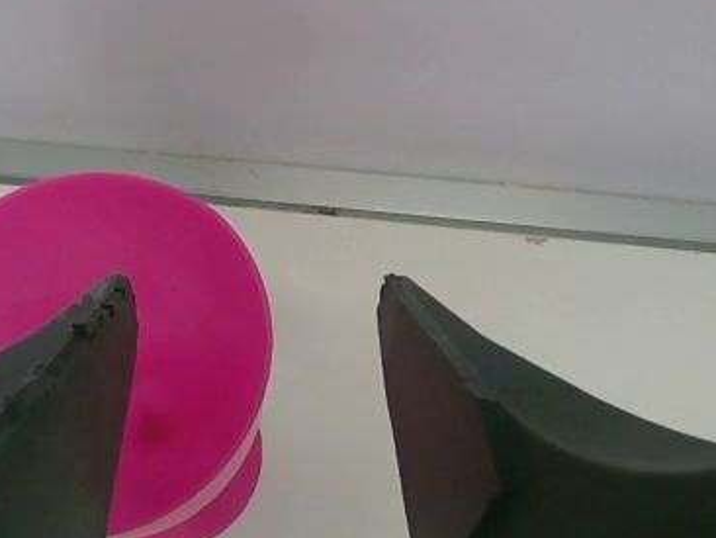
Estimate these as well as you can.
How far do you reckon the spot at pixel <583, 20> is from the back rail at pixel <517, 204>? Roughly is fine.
approximately 0.12 meters
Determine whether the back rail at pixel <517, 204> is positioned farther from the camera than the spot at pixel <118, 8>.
yep
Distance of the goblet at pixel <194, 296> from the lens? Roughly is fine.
approximately 0.18 meters
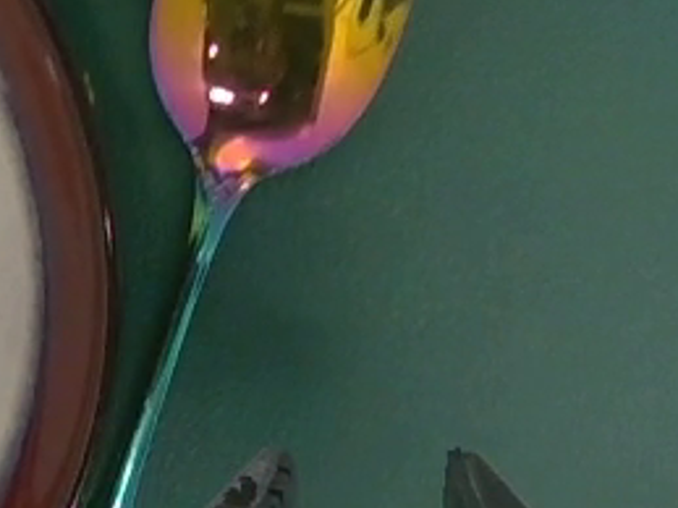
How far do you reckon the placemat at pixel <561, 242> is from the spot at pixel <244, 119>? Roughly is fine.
approximately 0.07 meters
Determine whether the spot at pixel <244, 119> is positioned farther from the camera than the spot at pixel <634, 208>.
nope
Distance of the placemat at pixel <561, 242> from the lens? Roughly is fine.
approximately 0.20 meters
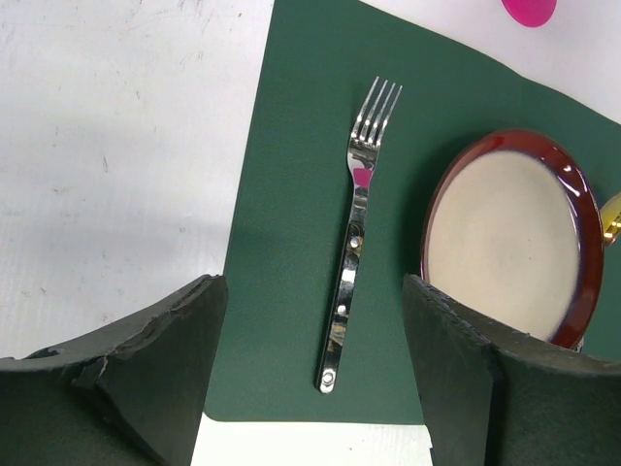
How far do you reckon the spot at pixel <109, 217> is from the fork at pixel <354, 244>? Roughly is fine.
approximately 0.15 meters
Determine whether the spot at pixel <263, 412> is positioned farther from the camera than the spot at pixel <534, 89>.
nope
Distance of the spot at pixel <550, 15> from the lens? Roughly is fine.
approximately 0.34 meters
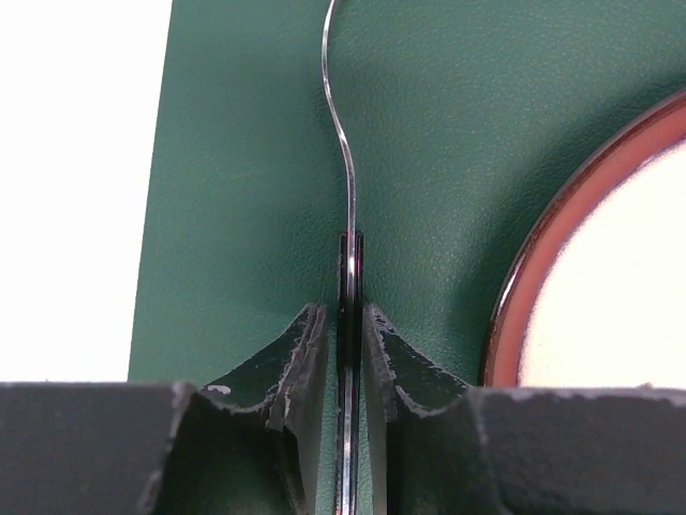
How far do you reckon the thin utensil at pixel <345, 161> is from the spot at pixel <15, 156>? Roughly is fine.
approximately 0.13 meters
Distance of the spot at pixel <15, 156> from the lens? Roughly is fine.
approximately 0.16 meters
